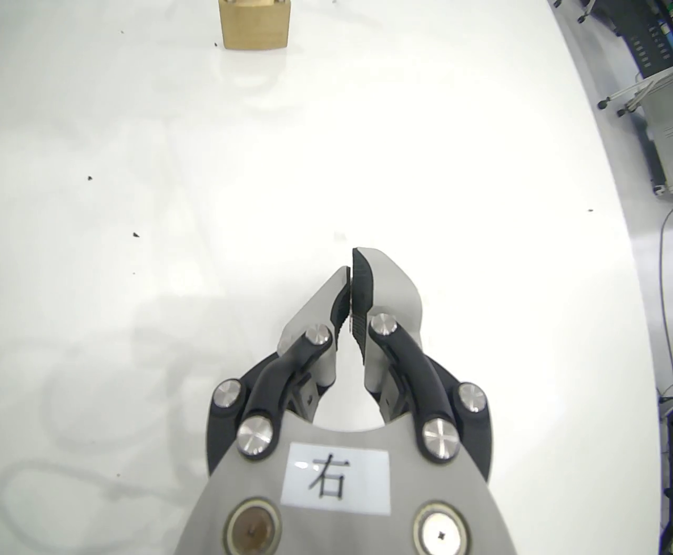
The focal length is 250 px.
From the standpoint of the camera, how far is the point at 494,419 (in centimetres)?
17.0

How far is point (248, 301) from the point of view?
0.474 feet

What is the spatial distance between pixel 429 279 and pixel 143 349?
0.18m

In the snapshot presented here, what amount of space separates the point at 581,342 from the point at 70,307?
0.37m

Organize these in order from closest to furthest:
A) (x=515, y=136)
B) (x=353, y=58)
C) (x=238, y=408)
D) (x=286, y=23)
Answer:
(x=238, y=408), (x=286, y=23), (x=353, y=58), (x=515, y=136)

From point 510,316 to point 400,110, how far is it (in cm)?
18.2

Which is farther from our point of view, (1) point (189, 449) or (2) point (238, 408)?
(1) point (189, 449)

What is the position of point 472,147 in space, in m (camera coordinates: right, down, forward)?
(0.118, -0.094, 0.206)

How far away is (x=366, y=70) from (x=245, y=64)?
91mm

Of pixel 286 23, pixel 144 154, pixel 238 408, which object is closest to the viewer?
pixel 238 408

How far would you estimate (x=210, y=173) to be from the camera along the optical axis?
152mm

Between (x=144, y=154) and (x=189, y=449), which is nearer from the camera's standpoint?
(x=189, y=449)

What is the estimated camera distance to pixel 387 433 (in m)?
0.07

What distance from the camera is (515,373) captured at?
18.1 cm

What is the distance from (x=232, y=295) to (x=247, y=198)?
0.06 m

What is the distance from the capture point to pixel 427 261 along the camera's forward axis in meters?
0.18

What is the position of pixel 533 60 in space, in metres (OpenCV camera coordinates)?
(0.219, -0.216, 0.250)

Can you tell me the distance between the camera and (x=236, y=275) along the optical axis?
0.15 meters

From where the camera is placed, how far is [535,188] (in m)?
0.22

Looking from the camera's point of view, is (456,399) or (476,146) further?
(476,146)

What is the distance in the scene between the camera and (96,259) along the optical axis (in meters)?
0.13

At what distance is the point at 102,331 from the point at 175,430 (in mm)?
65

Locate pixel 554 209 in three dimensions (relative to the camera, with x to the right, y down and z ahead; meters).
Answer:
(0.206, -0.047, 0.220)
